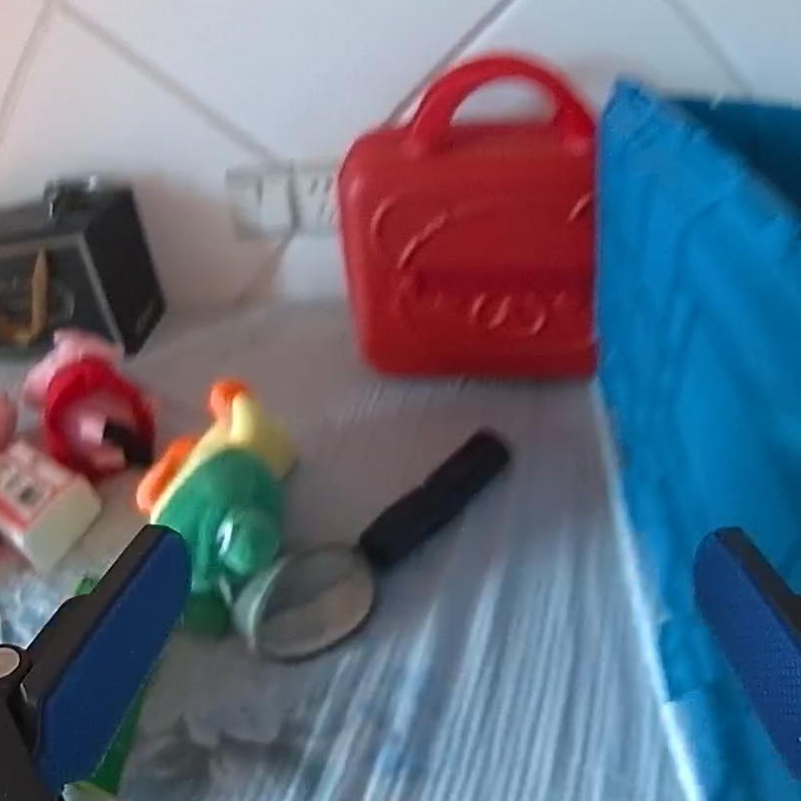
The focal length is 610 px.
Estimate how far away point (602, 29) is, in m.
0.51
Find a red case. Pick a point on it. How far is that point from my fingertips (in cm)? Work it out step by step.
Where the fingertips would meet: at (448, 519), depth ≈ 12.9 cm
Red case: at (463, 222), depth ≈ 46.7 cm
Ahead = object depth - fingertip depth = 46.7 - 12.9 = 33.8 cm
Right of the fingertips ≈ 1.4 cm
Down from the fingertips ≈ -13.6 cm
Straight-line distance = √(ahead² + right² + down²) = √(33.8² + 1.4² + (-13.6)²) = 36.5 cm
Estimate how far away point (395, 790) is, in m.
0.29
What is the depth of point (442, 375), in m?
0.57
